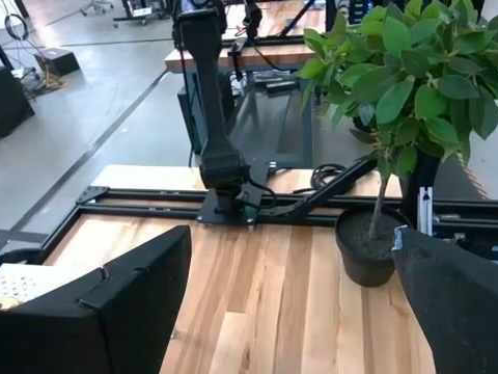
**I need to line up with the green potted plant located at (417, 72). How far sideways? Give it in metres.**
Right: 0.128 m

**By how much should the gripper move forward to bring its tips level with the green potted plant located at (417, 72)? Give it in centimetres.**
22.3 cm

